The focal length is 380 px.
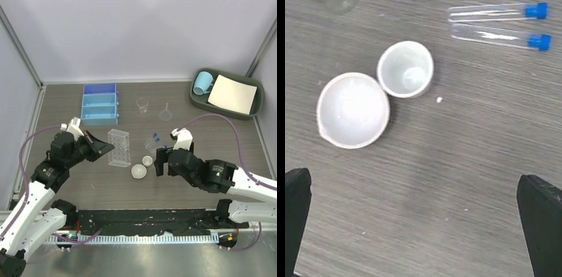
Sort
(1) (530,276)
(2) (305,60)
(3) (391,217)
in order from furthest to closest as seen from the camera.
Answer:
(2) (305,60), (3) (391,217), (1) (530,276)

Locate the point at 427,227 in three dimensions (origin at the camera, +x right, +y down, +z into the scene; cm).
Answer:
(0.4, 7.6, 32.5)

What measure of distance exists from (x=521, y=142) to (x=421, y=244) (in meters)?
0.12

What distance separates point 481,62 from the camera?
32.7 cm

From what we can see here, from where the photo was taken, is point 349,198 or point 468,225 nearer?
point 468,225

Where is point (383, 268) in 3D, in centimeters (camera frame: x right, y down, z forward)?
(-3.5, 11.4, 32.9)

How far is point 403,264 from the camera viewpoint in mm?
326

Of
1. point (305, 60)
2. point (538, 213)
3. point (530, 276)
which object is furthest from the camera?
point (305, 60)

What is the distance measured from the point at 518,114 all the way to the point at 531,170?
0.05 metres

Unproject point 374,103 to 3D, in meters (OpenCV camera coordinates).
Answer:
(-0.042, -0.029, 0.324)

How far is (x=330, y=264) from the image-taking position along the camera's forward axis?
33.9cm

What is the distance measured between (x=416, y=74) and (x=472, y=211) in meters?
0.12

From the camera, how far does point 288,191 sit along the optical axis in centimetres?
12.8

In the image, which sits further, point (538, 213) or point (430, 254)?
point (430, 254)

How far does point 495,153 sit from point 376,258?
0.14 metres

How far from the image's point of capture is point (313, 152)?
13.78 inches

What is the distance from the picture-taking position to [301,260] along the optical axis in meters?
0.34

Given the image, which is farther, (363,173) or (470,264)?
(363,173)

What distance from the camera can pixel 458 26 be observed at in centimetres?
32.8

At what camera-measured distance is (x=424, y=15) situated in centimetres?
34.0

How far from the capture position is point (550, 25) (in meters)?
0.32

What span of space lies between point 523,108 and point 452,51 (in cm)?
7.9

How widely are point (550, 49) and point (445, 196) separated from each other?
0.15 metres
